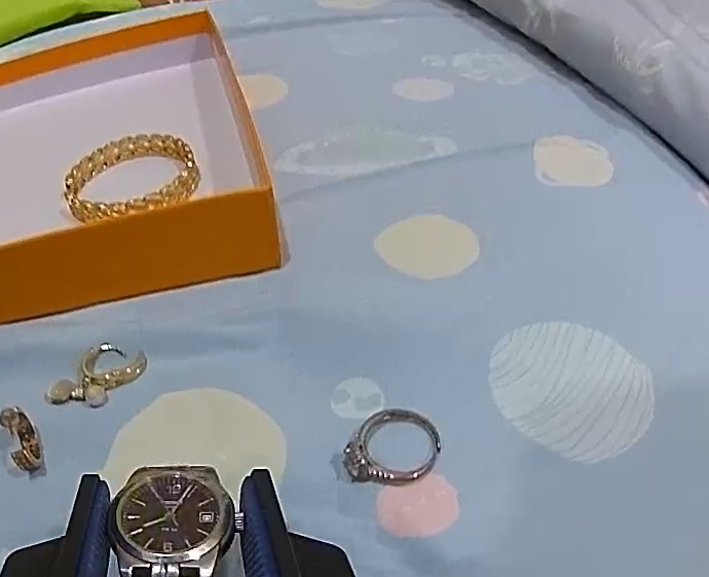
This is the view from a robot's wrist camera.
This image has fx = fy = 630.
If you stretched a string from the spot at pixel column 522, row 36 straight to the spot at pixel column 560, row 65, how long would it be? 47 millimeters.
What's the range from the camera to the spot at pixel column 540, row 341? 183 millimeters.
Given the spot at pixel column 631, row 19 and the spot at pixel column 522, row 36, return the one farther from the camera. The spot at pixel column 522, row 36.
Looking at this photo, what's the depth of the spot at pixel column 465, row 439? 159 millimeters.
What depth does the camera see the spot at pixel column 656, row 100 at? 258 millimeters.
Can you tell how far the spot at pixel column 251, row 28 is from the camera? 390 millimeters.
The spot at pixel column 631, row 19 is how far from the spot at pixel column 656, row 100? 63 millimeters.
